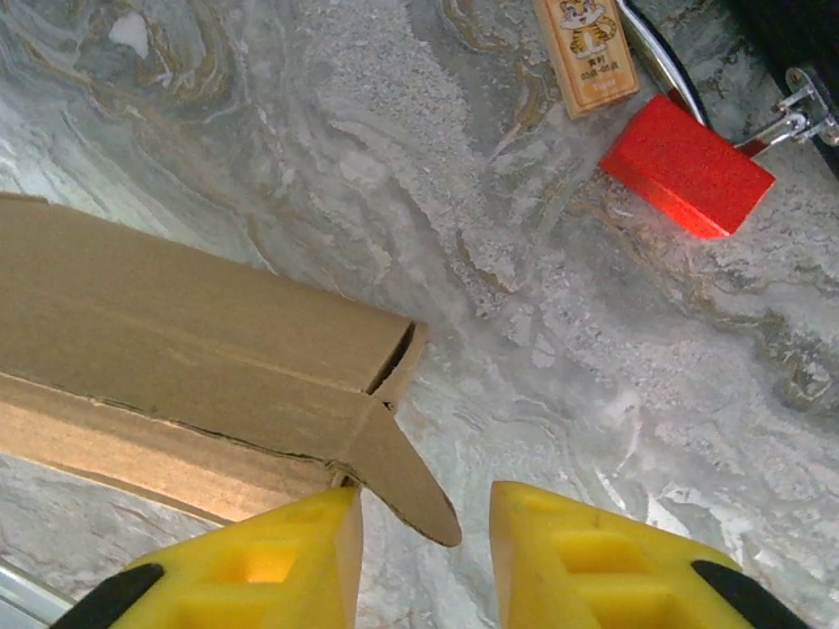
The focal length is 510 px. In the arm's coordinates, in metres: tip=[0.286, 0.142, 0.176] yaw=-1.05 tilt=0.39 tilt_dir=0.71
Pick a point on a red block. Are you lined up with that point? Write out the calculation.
Red block: pixel (669, 157)
Spot straight below the gripper: (449, 366)
Offset right in the image ≈ 0.092 m
Offset up in the image ≈ 0.090 m
Image right, in the arm's axes = (cos(yaw), sin(yaw)) = (cos(-1.05), sin(-1.05)) = (0.498, -0.867)
Image up, in the arm's axes = (-sin(yaw), cos(yaw)) = (0.867, 0.498)
Move = offset right * image right + offset up * image up = 0.092 * (0.498, -0.867) + 0.090 * (0.867, 0.498) = (0.124, -0.035) m
New position = tip + move = (0.286, 0.142) + (0.124, -0.035) = (0.410, 0.107) m
Length of the move = sqrt(0.124^2 + (-0.035)^2) = 0.129 m
Lined up (within 0.02 m)? 0.129 >= 0.02, so no
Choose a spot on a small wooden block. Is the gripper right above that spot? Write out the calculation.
Small wooden block: pixel (581, 29)
Spot straight below the gripper: (449, 366)
Offset right in the image ≈ 0.061 m
Offset up in the image ≈ 0.150 m
Image right, in the arm's axes = (cos(yaw), sin(yaw)) = (cos(-1.05), sin(-1.05)) = (0.498, -0.867)
Image up, in the arm's axes = (-sin(yaw), cos(yaw)) = (0.867, 0.498)
Move = offset right * image right + offset up * image up = 0.061 * (0.498, -0.867) + 0.150 * (0.867, 0.498) = (0.160, 0.022) m
New position = tip + move = (0.286, 0.142) + (0.160, 0.022) = (0.446, 0.164) m
Length of the move = sqrt(0.160^2 + 0.022^2) = 0.162 m
Lined up (within 0.02 m)? 0.162 >= 0.02, so no
